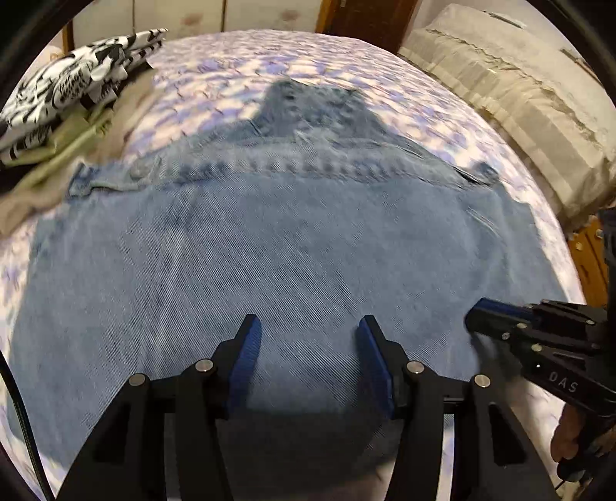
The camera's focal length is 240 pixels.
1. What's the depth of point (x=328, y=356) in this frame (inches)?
Depth: 4.8 in.
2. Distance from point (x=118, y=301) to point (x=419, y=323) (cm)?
19.5 cm or so.
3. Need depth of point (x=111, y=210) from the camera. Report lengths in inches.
Maybe 5.6 in.
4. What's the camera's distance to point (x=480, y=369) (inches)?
It's about 5.1 in away.
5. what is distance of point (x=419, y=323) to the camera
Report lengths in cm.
Roughly 14.2 cm from the viewpoint.
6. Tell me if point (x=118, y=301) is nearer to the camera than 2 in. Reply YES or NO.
NO
